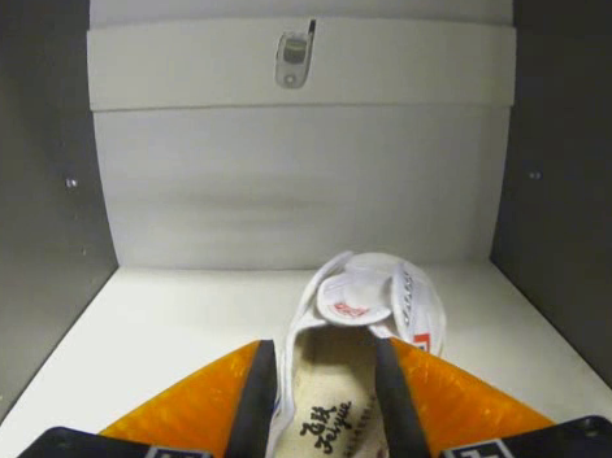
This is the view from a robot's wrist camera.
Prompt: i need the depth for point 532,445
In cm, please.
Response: About 6.9 centimetres.

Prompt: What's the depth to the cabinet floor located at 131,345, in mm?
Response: About 265 millimetres.

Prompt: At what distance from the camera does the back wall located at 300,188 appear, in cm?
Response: About 33.9 centimetres.

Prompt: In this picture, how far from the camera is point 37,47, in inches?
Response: About 8.2 inches.

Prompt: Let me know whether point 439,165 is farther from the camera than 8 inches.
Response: Yep.

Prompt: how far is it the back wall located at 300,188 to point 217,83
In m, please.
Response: About 0.115 metres.

